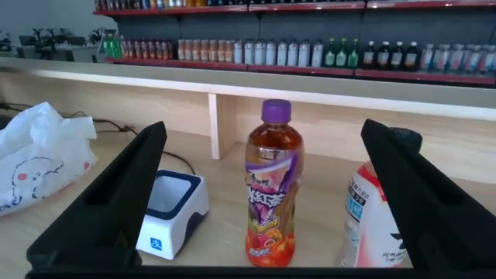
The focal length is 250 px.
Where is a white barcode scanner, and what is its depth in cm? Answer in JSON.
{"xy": [171, 213], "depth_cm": 34.2}
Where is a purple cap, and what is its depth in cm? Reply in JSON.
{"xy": [276, 111], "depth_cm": 23.4}
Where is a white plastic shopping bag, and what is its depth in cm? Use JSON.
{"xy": [39, 158], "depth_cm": 44.6}
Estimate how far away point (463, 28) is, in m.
1.622
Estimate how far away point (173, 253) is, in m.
0.335
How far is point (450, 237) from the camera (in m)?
0.068
